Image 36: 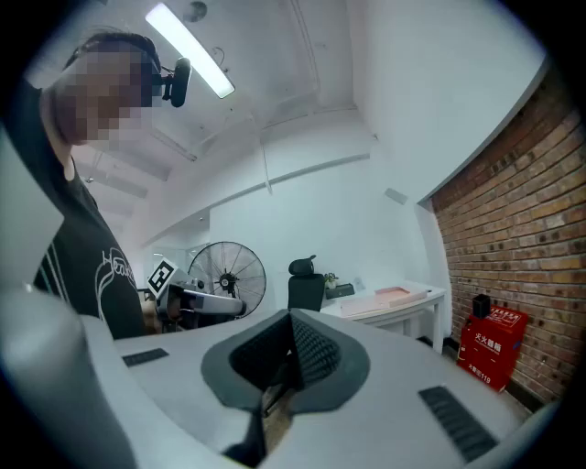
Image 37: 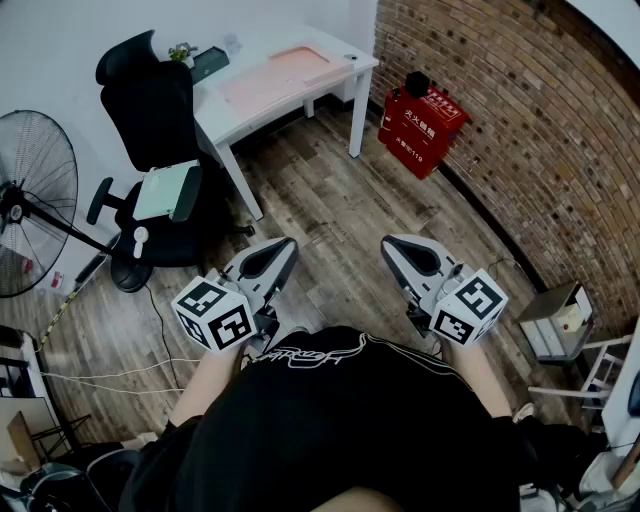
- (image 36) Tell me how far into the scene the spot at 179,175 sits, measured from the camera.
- 2.29 metres.
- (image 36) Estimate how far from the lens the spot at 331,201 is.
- 1.39 metres.
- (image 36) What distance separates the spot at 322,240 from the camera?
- 1.35 metres.
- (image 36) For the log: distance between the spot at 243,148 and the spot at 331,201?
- 1.59 metres.
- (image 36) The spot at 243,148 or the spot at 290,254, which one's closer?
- The spot at 290,254.
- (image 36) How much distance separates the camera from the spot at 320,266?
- 1.31 metres.
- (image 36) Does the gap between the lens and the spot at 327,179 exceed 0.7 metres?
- Yes.
